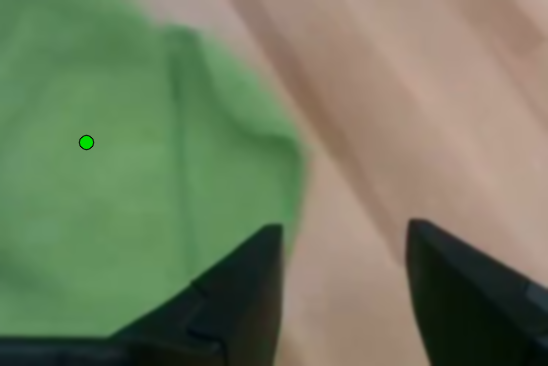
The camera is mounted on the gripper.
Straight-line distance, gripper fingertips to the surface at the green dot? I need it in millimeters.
The surface at the green dot sits 149 mm from the gripper's fingertips.
